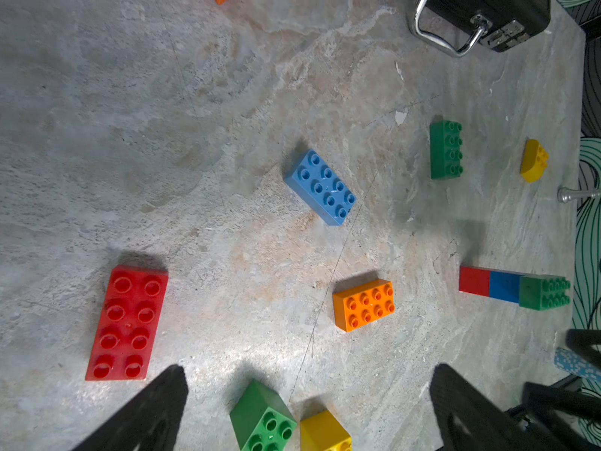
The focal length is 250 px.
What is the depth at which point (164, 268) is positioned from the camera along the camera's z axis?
0.187m

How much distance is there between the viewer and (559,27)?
19.09 inches

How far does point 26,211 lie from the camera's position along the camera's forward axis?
0.508 feet

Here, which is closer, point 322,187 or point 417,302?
point 322,187

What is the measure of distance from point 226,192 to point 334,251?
11.6 centimetres

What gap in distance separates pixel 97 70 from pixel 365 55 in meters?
0.236

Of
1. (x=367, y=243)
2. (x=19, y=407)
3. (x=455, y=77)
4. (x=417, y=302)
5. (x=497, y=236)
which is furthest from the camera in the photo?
(x=497, y=236)

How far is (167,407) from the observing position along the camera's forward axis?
0.083 meters

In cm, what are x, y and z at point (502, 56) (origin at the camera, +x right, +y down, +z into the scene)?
(31.8, -24.8, 39.2)

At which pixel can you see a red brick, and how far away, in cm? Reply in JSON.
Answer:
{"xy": [126, 323], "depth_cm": 16.1}

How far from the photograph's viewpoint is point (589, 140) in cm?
56.7

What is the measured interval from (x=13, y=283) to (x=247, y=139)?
170 mm

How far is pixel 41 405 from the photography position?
6.18 inches

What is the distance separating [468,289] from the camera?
1.099 feet

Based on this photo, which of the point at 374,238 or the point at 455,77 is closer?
the point at 374,238

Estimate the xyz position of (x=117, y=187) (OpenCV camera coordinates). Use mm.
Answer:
(-123, -24, 174)

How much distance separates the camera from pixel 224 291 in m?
0.206

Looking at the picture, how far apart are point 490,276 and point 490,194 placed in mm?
138
